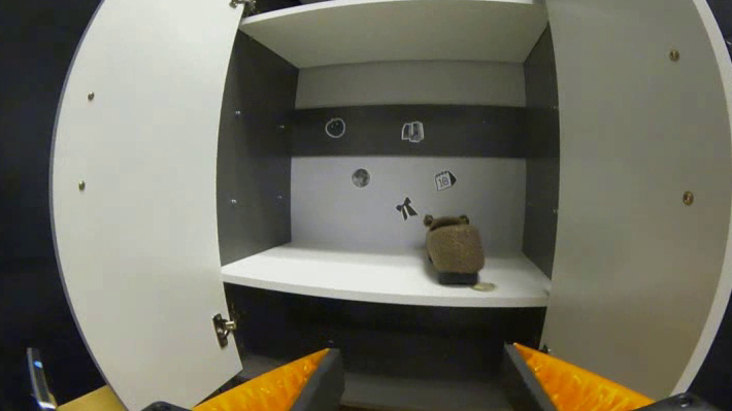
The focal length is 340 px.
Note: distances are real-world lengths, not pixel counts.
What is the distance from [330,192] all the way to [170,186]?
381 millimetres

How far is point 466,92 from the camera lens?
623mm

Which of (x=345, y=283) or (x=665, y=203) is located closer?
(x=665, y=203)

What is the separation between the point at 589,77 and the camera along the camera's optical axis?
26.1 centimetres

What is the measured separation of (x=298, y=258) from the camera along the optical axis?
583mm

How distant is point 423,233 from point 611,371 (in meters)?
0.498

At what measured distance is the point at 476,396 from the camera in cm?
38.1

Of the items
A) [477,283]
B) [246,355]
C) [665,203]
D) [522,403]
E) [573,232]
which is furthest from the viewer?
[246,355]

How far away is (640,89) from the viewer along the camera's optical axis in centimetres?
17.6

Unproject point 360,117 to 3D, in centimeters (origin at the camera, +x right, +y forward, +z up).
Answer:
(-1.6, 68.3, 21.2)

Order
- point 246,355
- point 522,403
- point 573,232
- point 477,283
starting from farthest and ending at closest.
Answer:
point 246,355 > point 477,283 > point 573,232 > point 522,403

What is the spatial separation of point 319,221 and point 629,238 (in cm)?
60.9

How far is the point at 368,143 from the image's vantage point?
26.84 inches

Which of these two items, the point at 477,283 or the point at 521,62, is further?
the point at 521,62

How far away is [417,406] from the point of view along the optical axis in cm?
37.5

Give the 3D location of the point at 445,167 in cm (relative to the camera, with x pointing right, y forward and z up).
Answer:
(16.0, 64.5, 8.8)

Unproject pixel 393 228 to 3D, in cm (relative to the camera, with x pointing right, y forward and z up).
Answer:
(5.6, 68.2, -5.4)

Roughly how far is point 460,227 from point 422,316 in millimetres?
312

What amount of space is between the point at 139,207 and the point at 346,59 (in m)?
0.533

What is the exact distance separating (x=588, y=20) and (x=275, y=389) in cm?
42.7

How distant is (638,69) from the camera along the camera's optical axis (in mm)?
173

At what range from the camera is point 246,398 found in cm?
9.8

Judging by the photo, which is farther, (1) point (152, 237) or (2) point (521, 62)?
(2) point (521, 62)
